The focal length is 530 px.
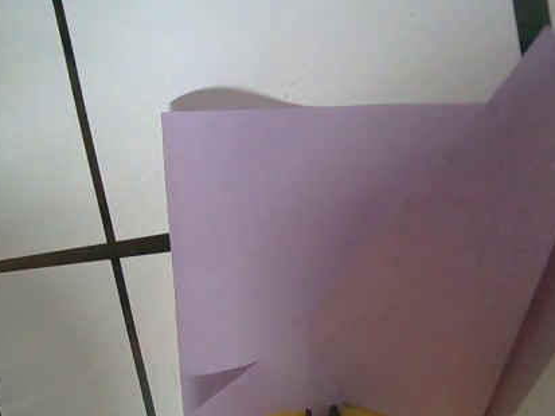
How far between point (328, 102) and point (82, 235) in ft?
0.267

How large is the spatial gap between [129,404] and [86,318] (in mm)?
25

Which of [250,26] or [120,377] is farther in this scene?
[120,377]

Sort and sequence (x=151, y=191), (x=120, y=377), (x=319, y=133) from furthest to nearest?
1. (x=120, y=377)
2. (x=151, y=191)
3. (x=319, y=133)

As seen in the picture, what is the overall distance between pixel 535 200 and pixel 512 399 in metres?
0.028

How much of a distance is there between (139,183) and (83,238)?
0.029m

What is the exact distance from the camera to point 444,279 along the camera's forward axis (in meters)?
0.073

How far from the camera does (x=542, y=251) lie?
2.49 inches

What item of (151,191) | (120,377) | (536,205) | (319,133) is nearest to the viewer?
(536,205)

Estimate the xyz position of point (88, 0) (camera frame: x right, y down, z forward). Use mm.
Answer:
(-41, -45, 120)

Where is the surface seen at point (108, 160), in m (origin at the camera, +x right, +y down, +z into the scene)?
(-0.038, -0.011, 0.124)

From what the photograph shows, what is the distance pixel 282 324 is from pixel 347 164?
32 mm

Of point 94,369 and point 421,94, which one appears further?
point 94,369

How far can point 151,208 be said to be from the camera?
0.116m

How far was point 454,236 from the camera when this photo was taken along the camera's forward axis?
0.070 meters

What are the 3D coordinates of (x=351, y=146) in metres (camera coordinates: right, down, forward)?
(0.011, -0.009, 0.080)

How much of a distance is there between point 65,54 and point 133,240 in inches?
1.84

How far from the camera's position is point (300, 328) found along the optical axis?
0.302 feet

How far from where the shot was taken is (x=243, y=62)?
0.305ft

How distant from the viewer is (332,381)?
89mm

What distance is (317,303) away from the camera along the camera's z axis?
0.089 m

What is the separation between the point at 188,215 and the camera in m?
0.106

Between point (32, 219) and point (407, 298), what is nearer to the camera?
point (407, 298)
